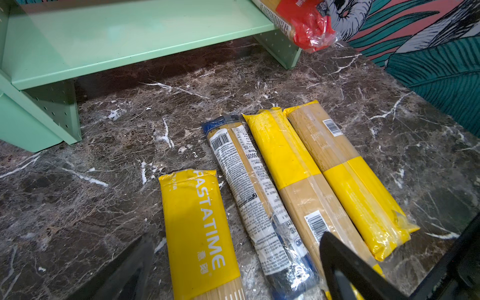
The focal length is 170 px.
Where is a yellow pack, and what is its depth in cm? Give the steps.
Location: (204, 265)
Edges: (166, 239), (227, 225)
Apparent size = √((227 − 166)² + (239 − 225)²) = 63 px
Real size ≈ 8.0 cm
Distance from the camera = focal length × real size ÷ apparent size = 170 × 8.0 ÷ 63 = 21.6 cm
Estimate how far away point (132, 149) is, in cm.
30.1
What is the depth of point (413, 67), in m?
0.497
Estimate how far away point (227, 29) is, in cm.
29.0
